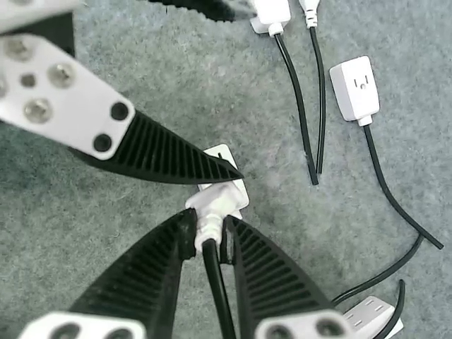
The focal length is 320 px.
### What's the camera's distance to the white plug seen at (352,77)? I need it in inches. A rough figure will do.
11 in.

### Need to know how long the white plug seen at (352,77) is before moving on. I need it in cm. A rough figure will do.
6 cm.

